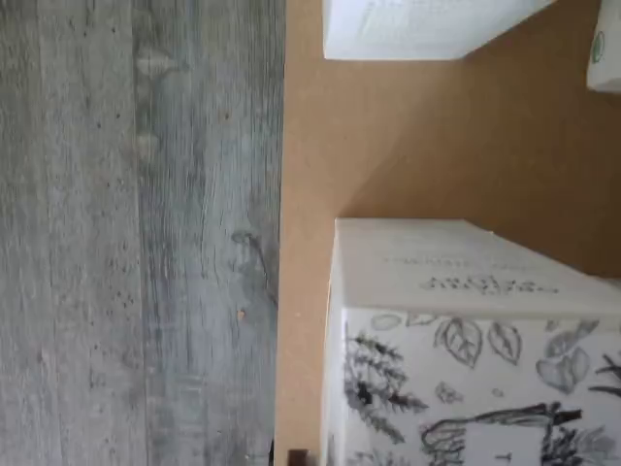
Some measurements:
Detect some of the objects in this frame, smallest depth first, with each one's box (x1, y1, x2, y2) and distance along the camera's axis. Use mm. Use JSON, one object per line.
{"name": "white box with leaf drawings", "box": [321, 219, 621, 466], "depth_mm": 112}
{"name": "white box", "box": [323, 0, 553, 60], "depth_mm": 208}
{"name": "brown cardboard sheet", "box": [276, 0, 621, 465], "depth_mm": 287}

